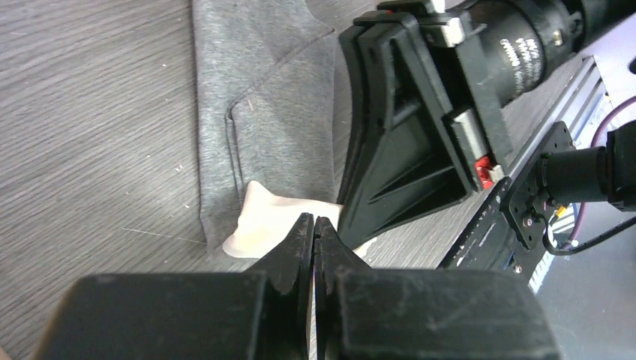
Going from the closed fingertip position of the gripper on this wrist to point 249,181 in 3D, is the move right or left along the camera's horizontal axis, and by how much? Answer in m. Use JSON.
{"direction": "left", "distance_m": 0.041}

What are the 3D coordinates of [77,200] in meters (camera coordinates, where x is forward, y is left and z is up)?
(0.164, 0.123, -0.009)

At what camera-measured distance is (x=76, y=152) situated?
0.545 feet

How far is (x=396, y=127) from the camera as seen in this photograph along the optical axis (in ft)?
0.521

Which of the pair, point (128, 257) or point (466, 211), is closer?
point (128, 257)

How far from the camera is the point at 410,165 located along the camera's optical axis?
6.97 inches

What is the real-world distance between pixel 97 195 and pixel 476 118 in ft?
0.640

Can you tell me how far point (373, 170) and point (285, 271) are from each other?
0.331 feet

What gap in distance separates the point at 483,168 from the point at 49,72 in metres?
0.228

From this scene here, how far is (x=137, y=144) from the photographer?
0.181m

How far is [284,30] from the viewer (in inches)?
9.43

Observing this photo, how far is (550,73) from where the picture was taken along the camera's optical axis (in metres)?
0.162

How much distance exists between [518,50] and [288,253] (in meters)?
0.140

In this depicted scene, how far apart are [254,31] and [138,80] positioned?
86 mm

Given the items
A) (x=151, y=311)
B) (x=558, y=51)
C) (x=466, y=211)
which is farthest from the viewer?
(x=466, y=211)

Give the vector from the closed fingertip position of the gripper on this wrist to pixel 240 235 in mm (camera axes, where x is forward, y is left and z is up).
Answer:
(19, 38, -10)

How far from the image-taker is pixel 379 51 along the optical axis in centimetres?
13.7

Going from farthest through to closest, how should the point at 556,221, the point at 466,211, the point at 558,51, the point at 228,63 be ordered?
the point at 556,221 > the point at 466,211 > the point at 228,63 > the point at 558,51

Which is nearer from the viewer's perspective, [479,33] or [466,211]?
[479,33]

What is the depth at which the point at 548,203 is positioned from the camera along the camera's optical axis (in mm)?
388

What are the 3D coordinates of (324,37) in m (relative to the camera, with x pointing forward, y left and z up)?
(0.257, -0.005, 0.116)

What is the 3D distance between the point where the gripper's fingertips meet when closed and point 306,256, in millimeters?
56

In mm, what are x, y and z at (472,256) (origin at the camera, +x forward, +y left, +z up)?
(324, -155, -74)

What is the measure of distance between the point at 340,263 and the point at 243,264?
0.433 feet

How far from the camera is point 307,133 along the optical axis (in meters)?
0.239

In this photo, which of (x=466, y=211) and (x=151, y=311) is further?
(x=466, y=211)

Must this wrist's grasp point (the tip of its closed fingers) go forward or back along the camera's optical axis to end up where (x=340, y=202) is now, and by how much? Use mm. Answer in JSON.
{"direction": "forward", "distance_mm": 45}
